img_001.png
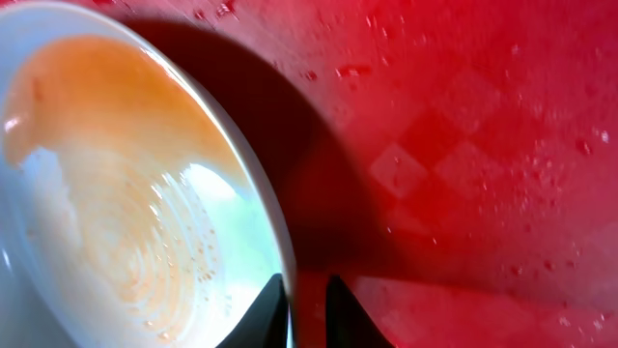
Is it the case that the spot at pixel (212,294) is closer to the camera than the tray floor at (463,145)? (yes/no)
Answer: no
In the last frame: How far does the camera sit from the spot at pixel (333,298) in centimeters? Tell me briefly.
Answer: Around 7.6 cm.
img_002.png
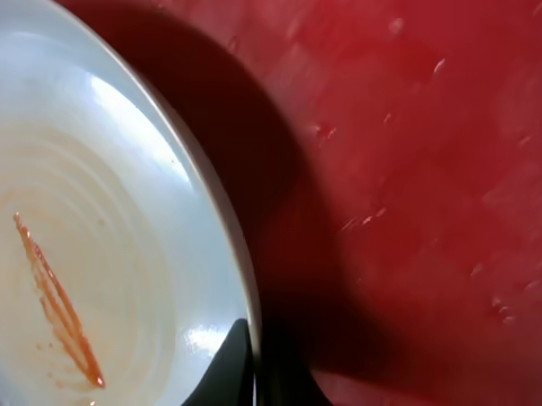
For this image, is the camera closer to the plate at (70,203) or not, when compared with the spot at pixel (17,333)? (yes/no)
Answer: yes
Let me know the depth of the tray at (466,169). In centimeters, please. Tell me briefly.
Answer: About 7.6 cm.
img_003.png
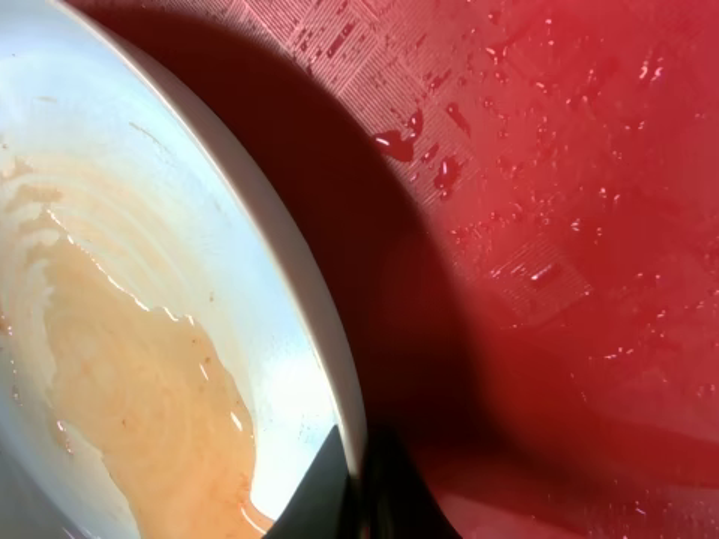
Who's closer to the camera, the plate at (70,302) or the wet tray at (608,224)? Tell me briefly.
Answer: Closer: the wet tray
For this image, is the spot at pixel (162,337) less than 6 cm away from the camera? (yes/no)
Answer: no
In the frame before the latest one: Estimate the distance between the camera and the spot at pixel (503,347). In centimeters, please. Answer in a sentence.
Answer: The spot at pixel (503,347) sits about 8.0 cm away.
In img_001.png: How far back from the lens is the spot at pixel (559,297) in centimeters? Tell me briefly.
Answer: 8.4 cm from the camera.
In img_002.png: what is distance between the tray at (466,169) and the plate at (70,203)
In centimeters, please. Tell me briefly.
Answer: Straight line: 10.9 cm.
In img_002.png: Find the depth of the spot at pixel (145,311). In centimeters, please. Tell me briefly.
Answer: About 11.2 cm.
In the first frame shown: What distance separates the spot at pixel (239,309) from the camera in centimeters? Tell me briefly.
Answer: Maybe 11.7 cm.
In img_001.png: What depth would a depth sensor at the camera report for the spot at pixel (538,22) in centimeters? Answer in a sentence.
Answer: The depth is 6.9 cm.
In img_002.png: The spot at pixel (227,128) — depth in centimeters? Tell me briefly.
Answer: 9.4 cm.
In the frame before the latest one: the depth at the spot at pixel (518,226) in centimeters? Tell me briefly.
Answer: Roughly 7.5 cm from the viewpoint.
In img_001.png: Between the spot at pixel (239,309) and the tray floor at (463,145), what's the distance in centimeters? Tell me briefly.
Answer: Straight line: 9.5 cm.
